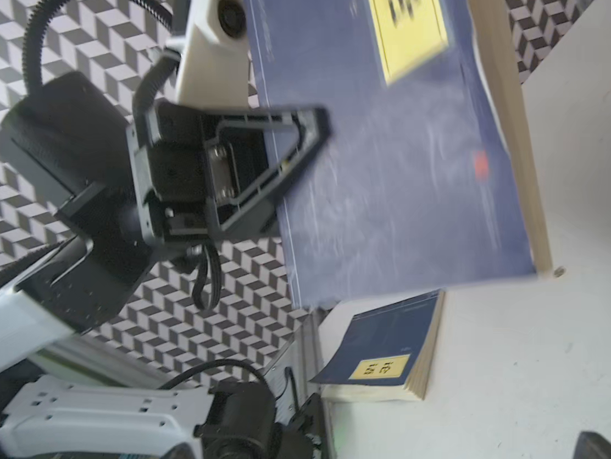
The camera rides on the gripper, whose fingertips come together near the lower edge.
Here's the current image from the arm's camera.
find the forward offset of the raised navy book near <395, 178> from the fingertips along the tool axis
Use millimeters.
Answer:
Looks like 79 millimeters.
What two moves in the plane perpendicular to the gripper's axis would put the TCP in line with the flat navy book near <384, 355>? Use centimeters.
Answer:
Move 4.8 centimeters to the right and 21.5 centimeters down.
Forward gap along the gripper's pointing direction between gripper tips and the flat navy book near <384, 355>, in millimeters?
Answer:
Looks like 266 millimeters.
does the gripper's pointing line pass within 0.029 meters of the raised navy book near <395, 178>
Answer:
no
